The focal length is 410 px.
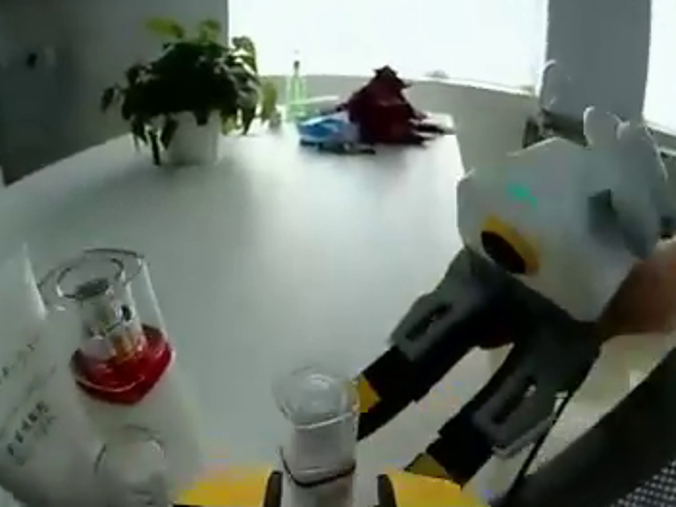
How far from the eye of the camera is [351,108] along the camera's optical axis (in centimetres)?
105.1

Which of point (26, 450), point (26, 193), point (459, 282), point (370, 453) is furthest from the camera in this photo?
point (26, 193)

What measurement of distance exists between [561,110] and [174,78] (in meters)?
1.967

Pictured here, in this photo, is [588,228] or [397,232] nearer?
[588,228]

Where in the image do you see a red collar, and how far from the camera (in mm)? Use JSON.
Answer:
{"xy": [133, 371], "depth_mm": 137}

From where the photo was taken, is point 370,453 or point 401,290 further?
point 401,290

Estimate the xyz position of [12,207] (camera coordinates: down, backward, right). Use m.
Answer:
(-0.123, -0.699, -0.726)

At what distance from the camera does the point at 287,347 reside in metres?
0.341

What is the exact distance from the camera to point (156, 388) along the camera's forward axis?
146 mm

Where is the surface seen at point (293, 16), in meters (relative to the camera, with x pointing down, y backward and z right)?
(-1.378, -2.074, -0.247)

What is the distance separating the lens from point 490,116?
204.1cm

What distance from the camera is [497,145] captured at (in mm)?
2102

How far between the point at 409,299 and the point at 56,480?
1.170 feet

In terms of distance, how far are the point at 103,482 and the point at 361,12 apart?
7.832ft

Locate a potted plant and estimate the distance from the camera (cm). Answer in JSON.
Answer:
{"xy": [191, 87], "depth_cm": 77.1}

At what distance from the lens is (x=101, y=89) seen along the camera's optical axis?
93.21 inches

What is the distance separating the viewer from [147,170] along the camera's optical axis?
2.794ft

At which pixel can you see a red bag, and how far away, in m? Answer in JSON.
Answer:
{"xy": [380, 106], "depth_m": 1.016}

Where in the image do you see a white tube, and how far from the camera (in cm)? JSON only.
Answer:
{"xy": [24, 405], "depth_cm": 9.0}

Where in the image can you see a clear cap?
(316, 415)

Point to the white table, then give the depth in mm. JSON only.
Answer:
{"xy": [264, 251], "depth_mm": 498}

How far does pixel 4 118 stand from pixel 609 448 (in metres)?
3.888

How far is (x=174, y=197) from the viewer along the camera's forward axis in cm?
68.1
